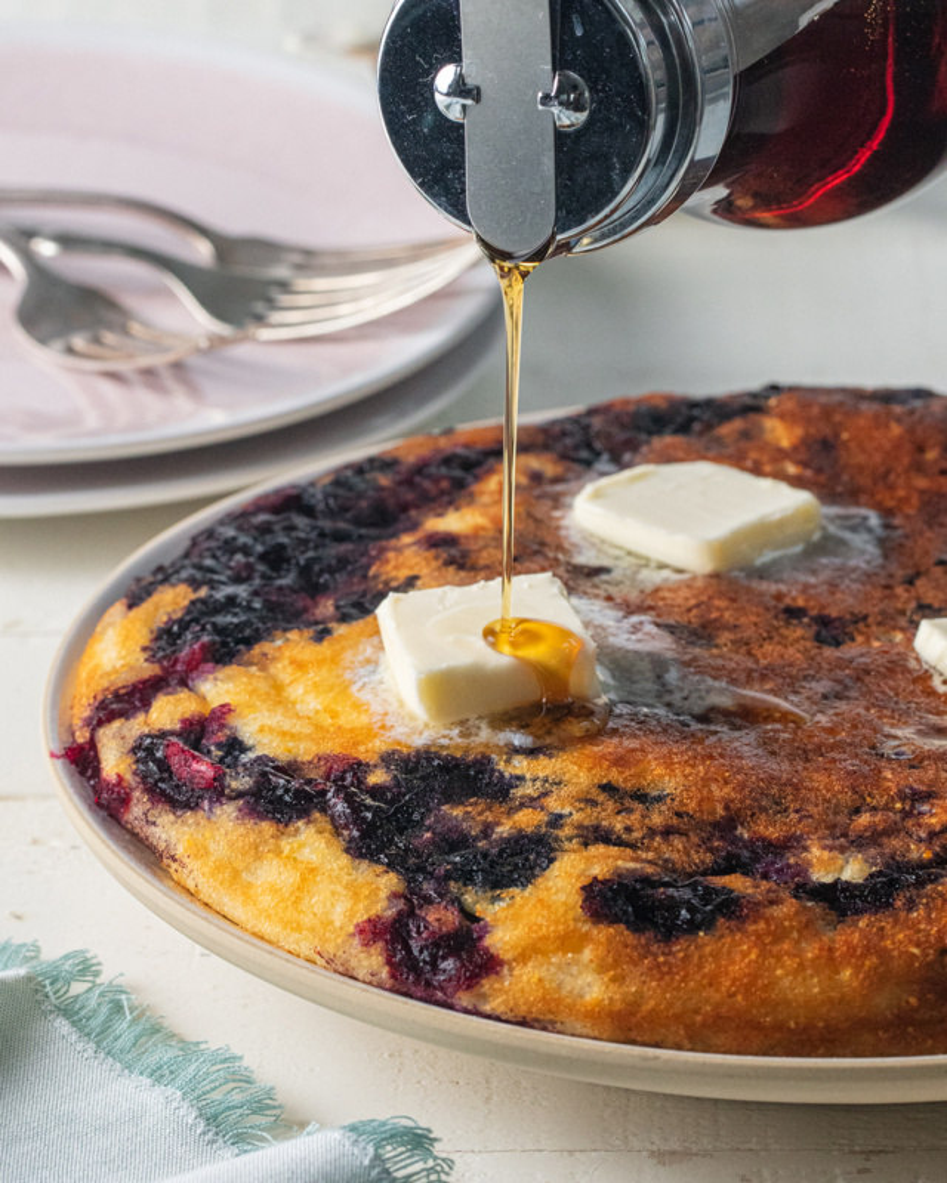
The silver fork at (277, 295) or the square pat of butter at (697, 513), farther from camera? The silver fork
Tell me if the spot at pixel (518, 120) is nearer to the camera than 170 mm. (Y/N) N
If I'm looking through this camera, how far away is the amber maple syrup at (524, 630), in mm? 331 mm
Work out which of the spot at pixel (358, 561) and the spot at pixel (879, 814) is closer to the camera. The spot at pixel (879, 814)
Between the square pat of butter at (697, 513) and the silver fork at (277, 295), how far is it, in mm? 182 mm
